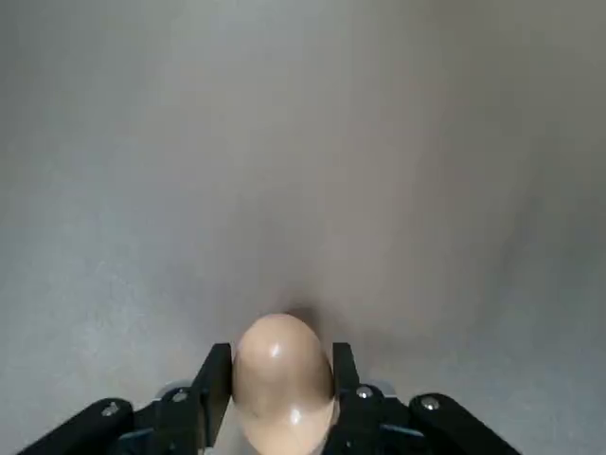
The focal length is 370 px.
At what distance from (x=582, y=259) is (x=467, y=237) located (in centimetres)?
5.6

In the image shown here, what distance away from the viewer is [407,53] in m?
0.183

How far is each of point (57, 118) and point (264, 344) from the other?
15.3 centimetres

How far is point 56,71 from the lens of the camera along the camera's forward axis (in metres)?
0.185

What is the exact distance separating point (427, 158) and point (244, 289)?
0.109 meters

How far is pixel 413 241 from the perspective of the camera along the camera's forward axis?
176 millimetres

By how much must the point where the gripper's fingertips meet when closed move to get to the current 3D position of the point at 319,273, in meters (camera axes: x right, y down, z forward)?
(0.016, -0.033, 0.020)

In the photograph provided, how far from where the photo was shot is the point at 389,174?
178mm

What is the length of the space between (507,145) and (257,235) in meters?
0.130

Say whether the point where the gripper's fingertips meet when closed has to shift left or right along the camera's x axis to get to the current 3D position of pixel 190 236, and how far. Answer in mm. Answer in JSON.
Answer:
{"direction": "left", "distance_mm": 47}

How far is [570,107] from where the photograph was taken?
179 millimetres

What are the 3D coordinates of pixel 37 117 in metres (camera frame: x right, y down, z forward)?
(-0.135, -0.057, 0.184)

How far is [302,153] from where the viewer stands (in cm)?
18.0

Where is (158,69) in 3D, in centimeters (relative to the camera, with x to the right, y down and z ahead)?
(-7.4, -8.1, 18.4)

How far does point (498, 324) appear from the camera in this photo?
172 mm

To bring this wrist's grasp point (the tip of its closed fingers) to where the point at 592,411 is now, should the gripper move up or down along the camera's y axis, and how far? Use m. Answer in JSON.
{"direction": "down", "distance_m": 0.030}

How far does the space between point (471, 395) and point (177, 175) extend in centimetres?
17.5

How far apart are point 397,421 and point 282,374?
0.054 metres

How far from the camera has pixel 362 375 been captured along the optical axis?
17.2 cm

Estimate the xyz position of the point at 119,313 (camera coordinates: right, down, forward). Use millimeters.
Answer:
(-89, 41, 176)

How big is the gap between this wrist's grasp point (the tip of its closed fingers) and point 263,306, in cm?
2.8

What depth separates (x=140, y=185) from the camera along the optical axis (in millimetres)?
180
